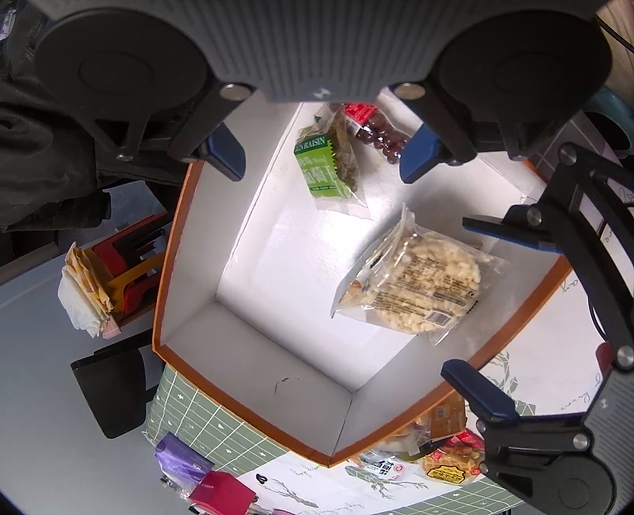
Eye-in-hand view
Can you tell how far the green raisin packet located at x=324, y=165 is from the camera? 20.6cm
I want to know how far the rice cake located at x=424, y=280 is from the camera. 18.3cm
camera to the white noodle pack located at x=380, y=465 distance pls 35.1cm
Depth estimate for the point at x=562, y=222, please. 7.7cm
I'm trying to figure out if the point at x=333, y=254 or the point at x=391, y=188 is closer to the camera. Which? the point at x=391, y=188
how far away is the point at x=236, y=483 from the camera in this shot 57.8cm
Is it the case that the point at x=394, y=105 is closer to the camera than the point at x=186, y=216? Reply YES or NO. NO
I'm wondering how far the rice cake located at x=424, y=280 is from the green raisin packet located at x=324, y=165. 10.4cm
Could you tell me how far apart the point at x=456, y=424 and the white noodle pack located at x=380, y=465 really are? 19.3cm
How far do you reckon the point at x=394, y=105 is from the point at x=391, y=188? 7.0cm
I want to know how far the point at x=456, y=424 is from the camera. 23.8cm
